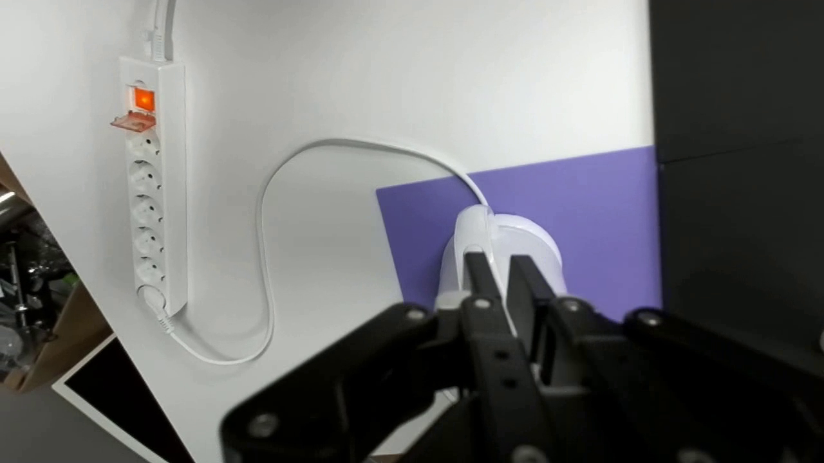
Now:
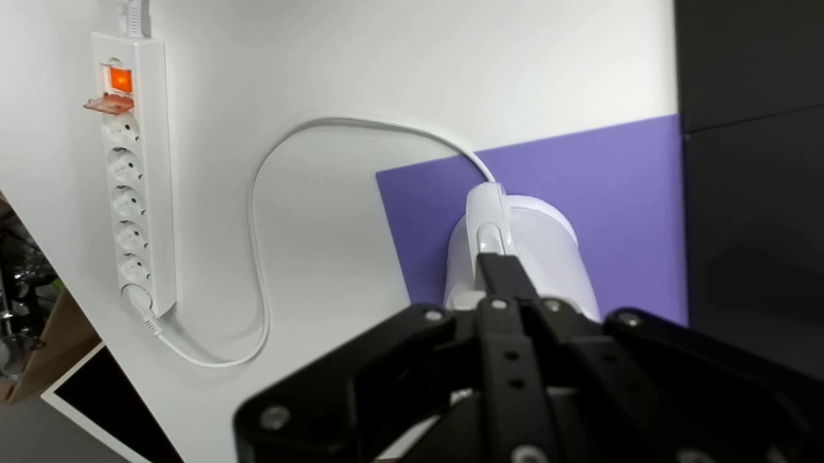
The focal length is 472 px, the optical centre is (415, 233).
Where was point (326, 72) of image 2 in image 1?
[332, 98]
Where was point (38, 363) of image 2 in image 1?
[49, 354]
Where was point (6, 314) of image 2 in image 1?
[21, 307]
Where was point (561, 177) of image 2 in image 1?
[546, 199]
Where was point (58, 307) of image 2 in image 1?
[71, 300]
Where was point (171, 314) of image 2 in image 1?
[182, 314]
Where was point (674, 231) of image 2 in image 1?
[650, 251]
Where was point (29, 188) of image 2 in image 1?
[54, 194]
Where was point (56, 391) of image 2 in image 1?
[67, 382]
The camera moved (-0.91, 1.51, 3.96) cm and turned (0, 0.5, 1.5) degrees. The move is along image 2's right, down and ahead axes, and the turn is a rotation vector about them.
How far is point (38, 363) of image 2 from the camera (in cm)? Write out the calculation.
Match in image 1: (49, 354)
Lens distortion: small
Corrected for the turn = (49, 354) rotated by (0, -0.5, -1.5) degrees = (46, 364)
Parallax in x = 46 - 38 = 8 px, too small to triangulate
Depth ≈ 110.5 cm
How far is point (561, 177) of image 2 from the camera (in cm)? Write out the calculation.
Match in image 1: (546, 199)
Lens distortion: small
Corrected for the turn = (546, 199) rotated by (0, -0.5, -1.5) degrees = (541, 196)
Parallax in x = 541 - 561 = -20 px
Pixels from centre = 541 - 415 = 126 px
Depth = (focal length × move right - pixels from centre × move ahead) / parallax = (472 × (-0.91) - 126 × 3.96) / (-20) = (-429.52 - 498.96) / (-20) = -928.48 / (-20) = 46.4 cm
